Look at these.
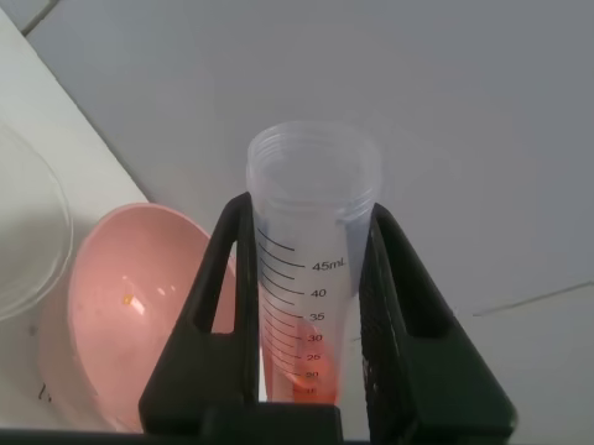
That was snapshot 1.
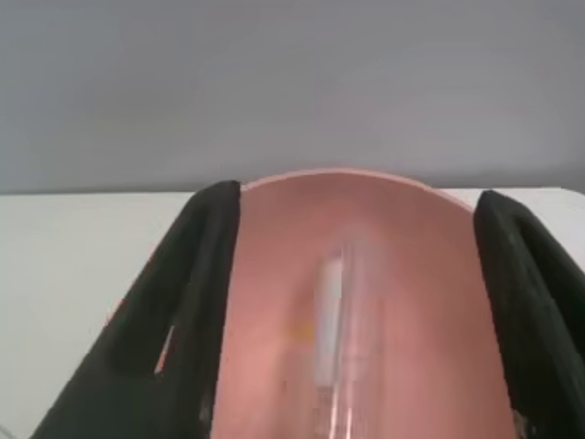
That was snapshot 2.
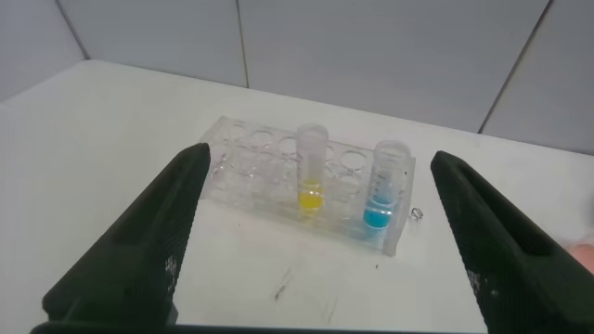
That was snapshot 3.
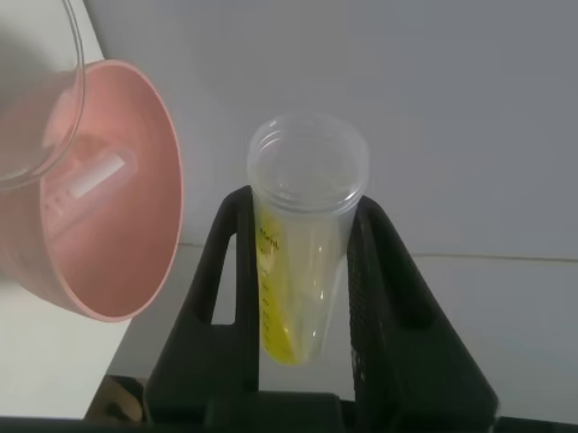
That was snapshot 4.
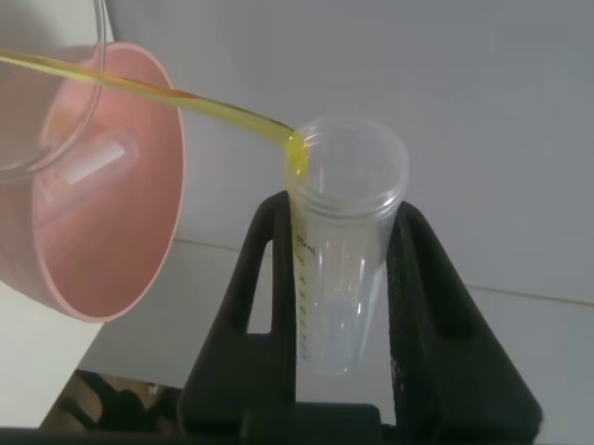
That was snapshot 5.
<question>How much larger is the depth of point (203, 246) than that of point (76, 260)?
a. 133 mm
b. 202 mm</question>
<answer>b.</answer>
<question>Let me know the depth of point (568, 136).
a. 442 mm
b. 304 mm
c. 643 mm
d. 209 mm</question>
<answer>b.</answer>
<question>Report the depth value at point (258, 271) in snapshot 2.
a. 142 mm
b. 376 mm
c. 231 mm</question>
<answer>c.</answer>
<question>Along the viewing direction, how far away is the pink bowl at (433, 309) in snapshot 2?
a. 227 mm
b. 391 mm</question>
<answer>a.</answer>
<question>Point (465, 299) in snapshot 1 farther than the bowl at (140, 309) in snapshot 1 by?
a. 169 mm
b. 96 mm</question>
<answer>b.</answer>
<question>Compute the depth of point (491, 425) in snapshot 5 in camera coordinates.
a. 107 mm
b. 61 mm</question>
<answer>b.</answer>
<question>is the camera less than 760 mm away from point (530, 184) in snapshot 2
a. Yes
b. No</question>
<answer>a.</answer>
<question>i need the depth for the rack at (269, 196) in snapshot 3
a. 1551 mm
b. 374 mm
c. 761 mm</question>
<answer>b.</answer>
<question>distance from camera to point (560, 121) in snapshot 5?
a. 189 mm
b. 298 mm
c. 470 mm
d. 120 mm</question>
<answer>b.</answer>
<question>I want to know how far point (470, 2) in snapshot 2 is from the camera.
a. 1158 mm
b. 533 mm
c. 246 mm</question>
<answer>c.</answer>
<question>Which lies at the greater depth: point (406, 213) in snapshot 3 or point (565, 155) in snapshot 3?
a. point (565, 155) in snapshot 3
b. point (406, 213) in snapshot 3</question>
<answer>a.</answer>
